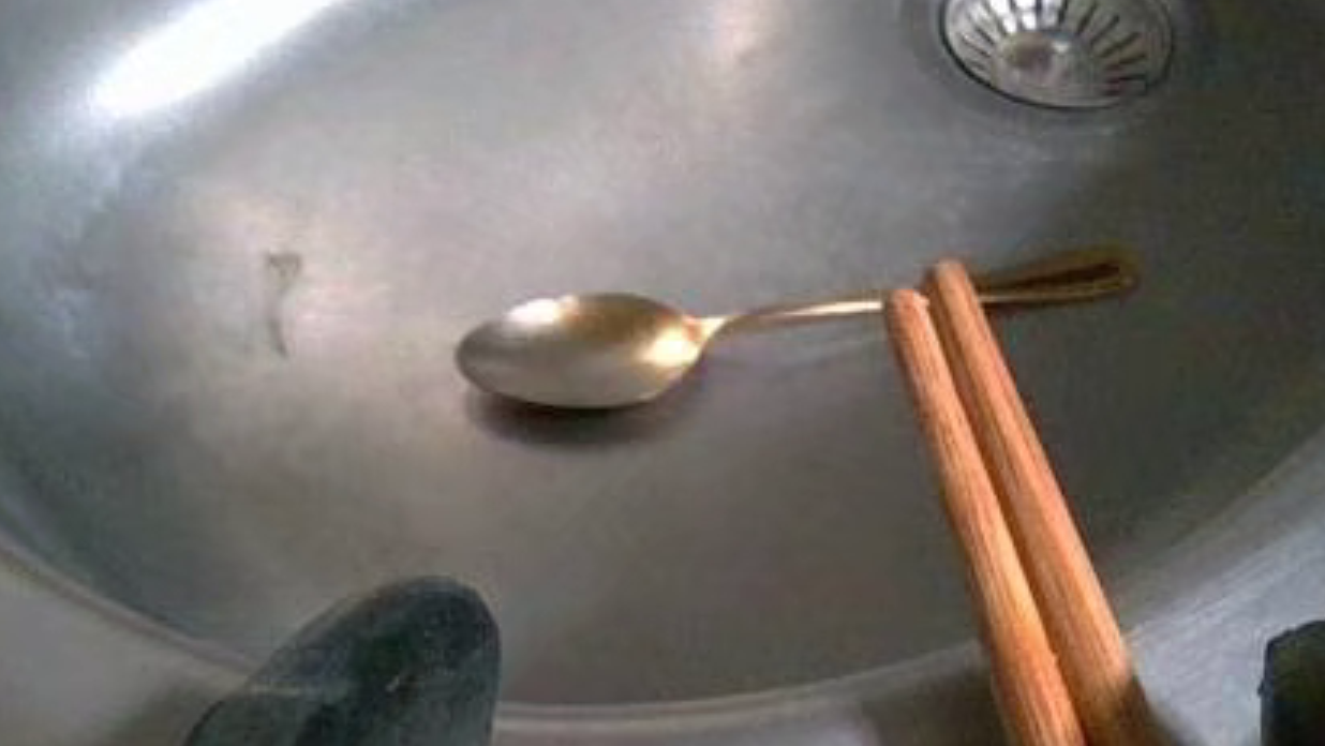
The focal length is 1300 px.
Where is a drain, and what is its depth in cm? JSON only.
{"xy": [1062, 24], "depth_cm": 45.5}
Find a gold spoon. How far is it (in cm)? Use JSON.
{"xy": [561, 352], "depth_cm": 35.9}
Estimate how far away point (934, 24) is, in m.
0.454
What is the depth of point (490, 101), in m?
0.420
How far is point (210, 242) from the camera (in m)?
0.384
